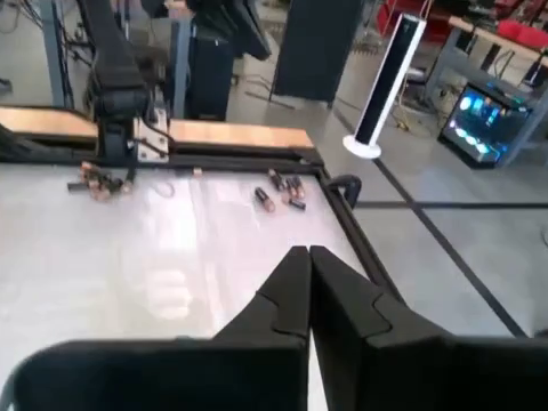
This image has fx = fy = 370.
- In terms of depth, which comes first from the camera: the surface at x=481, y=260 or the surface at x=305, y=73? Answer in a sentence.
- The surface at x=481, y=260 is closest.
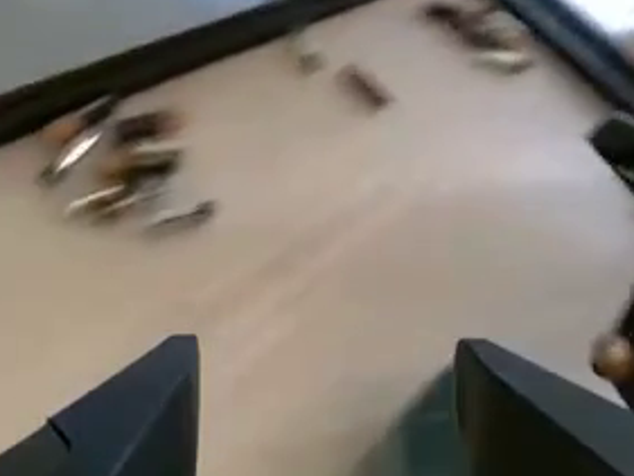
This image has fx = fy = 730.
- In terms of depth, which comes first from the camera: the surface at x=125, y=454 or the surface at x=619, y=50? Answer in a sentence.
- The surface at x=125, y=454 is closest.
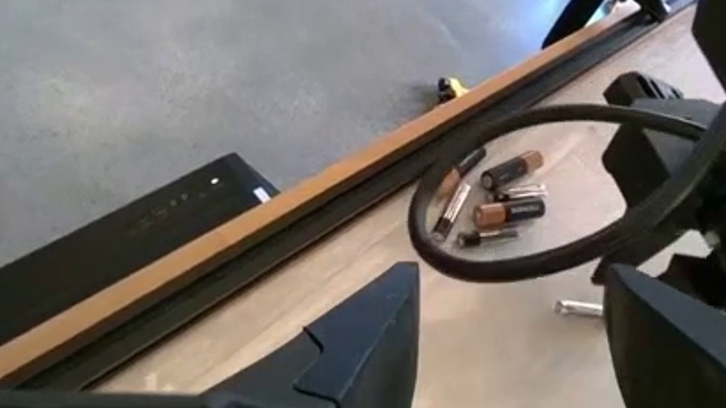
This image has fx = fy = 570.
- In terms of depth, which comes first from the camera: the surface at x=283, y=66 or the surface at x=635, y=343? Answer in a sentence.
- The surface at x=635, y=343 is closest.
